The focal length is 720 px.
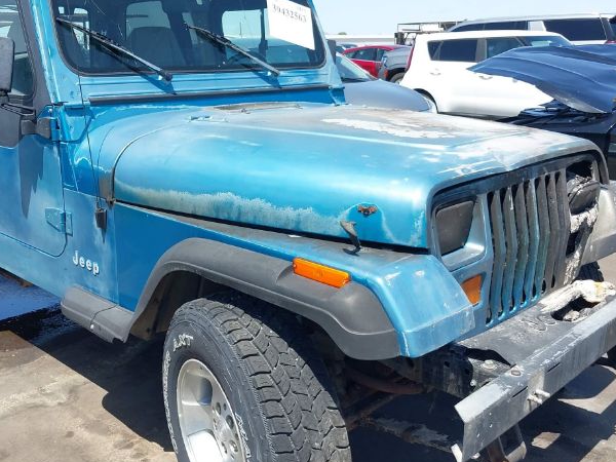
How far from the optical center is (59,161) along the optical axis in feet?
10.2

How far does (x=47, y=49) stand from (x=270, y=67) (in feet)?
3.76

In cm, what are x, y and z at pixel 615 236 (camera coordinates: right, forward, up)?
(129, 312, -2)

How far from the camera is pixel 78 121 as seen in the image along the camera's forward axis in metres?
3.07

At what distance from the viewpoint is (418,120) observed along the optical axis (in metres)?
3.16

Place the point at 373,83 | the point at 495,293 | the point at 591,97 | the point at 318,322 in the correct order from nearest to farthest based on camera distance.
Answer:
the point at 318,322 < the point at 495,293 < the point at 591,97 < the point at 373,83

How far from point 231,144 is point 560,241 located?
1.30m

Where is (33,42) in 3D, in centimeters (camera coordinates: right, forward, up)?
(-121, 311, 83)

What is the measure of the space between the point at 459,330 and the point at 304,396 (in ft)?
1.72

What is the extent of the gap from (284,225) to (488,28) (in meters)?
13.7

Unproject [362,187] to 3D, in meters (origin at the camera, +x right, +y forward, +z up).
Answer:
(0.17, 2.31, 0.14)

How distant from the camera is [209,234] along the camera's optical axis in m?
2.54

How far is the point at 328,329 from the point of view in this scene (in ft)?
6.85

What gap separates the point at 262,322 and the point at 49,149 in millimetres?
1403

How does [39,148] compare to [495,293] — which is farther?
[39,148]

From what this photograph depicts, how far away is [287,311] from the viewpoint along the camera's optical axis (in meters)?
2.49

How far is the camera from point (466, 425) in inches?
80.6

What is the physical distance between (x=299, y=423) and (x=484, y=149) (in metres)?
1.13

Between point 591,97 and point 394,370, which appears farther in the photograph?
point 591,97

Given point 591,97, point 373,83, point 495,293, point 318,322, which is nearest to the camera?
point 318,322

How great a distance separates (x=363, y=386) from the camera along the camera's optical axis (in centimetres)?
271

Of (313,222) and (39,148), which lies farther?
(39,148)

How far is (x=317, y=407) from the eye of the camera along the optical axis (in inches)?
89.6
